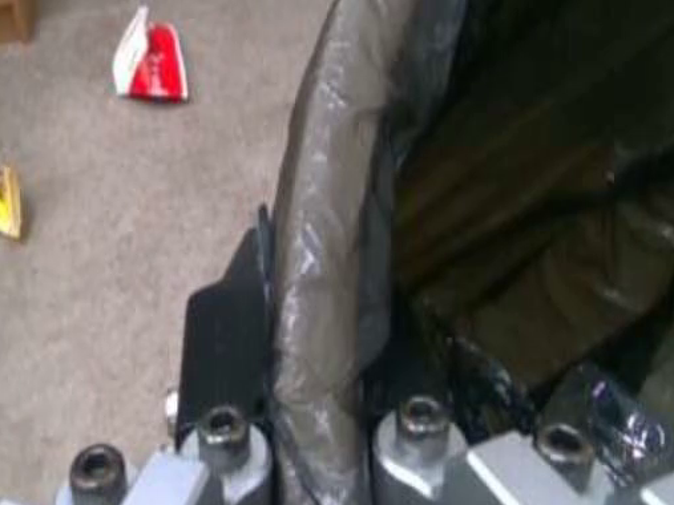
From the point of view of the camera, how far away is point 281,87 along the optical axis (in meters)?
0.927

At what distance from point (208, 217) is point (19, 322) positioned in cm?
23.3

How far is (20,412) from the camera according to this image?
0.608 m

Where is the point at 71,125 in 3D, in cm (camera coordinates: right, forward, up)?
(-37.1, 87.6, 13.3)

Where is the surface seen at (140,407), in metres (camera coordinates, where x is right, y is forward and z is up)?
(-0.190, 0.615, -0.113)

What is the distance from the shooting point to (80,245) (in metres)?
0.740

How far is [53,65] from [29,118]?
10.7cm

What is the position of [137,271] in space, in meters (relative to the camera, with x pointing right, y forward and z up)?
(-0.225, 0.720, -0.017)

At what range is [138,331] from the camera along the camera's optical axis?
671mm

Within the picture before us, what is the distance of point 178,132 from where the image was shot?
0.865m

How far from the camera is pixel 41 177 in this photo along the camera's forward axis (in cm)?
81.0

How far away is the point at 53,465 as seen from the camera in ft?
1.892

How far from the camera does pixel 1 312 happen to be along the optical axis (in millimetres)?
679

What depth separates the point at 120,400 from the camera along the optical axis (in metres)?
0.621

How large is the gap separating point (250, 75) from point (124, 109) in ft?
0.608
